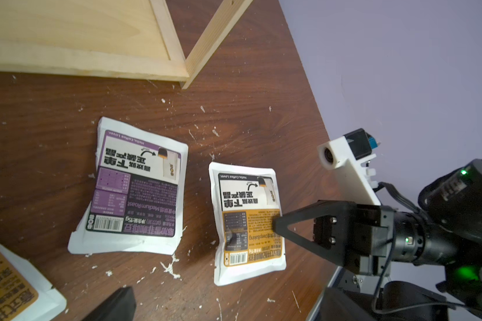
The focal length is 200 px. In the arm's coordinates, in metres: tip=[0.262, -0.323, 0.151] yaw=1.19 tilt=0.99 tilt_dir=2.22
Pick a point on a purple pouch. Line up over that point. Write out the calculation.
Purple pouch: pixel (137, 191)
Where the gripper would land: (141, 270)
Offset right in the picture ≈ -0.018 m
Offset up in the picture ≈ 0.067 m
Picture right, in the arm's axes = (cos(yaw), sin(yaw)) = (cos(1.19), sin(1.19)) = (0.372, 0.928)
Picture up, in the arm's axes = (-sin(yaw), cos(yaw)) = (-0.928, 0.372)
Move = offset right × picture right + offset up × picture up = -0.018 × (0.372, 0.928) + 0.067 × (-0.928, 0.372) = (-0.069, 0.008) m
Goal = tip + move = (0.262, -0.323) + (-0.069, 0.008) = (0.193, -0.315) m
Length of the move = √((-0.069)² + 0.008²) = 0.069 m
Lined up already (within 0.02 m)? 0.069 ≥ 0.02, so no
